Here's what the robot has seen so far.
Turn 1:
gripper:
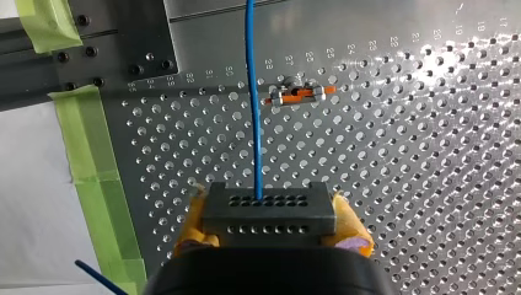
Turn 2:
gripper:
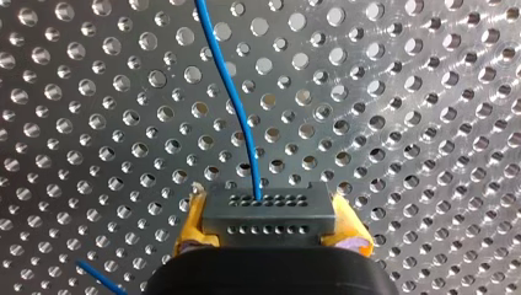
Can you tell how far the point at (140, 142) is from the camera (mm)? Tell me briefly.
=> Close to 220 mm.
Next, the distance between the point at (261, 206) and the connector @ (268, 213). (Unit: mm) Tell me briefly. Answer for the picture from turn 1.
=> roughly 4 mm
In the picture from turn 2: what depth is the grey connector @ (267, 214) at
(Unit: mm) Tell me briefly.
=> The grey connector @ (267, 214) sits about 116 mm away.
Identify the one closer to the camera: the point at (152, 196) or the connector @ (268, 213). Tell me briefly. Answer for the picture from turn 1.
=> Should be the connector @ (268, 213).
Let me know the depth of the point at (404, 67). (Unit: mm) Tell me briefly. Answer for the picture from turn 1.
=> The depth is 358 mm.
